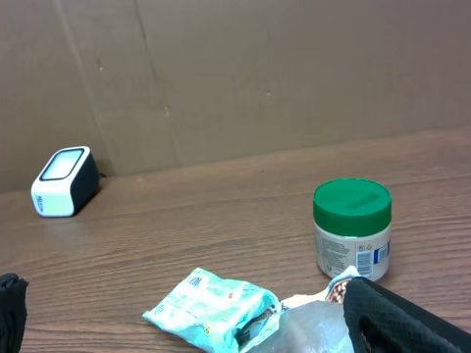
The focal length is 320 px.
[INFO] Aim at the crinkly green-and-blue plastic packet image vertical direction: down
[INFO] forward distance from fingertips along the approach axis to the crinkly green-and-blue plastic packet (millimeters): 140
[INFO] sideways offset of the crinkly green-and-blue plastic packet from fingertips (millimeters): right: 16
